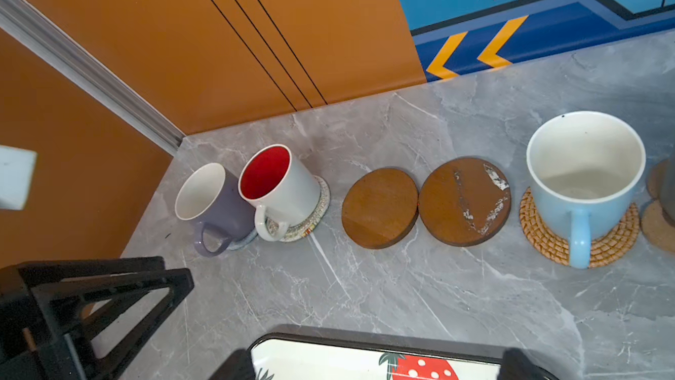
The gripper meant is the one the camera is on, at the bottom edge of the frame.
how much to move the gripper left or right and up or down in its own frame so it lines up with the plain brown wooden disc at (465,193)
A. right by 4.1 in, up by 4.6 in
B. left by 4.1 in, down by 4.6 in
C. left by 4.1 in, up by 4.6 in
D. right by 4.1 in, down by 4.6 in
D. right by 4.1 in, down by 4.6 in
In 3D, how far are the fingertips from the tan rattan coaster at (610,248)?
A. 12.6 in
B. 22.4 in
A. 12.6 in
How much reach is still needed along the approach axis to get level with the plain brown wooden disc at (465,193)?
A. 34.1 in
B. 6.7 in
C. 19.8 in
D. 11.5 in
D. 11.5 in
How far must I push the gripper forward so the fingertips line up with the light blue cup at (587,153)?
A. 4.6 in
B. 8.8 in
B. 8.8 in
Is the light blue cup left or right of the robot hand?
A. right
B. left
A. right
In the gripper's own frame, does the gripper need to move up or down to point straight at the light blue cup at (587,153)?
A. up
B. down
B. down
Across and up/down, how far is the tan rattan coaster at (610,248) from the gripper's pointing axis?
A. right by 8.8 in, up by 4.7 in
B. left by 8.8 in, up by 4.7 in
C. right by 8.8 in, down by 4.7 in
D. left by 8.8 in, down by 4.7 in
C. right by 8.8 in, down by 4.7 in
